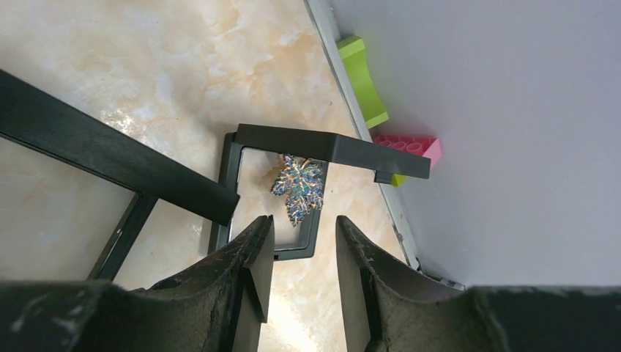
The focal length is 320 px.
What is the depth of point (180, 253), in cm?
15.9
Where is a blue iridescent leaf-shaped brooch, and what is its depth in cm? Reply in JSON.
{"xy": [298, 181], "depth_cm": 18.3}
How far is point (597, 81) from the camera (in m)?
0.188
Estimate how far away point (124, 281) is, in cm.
14.3
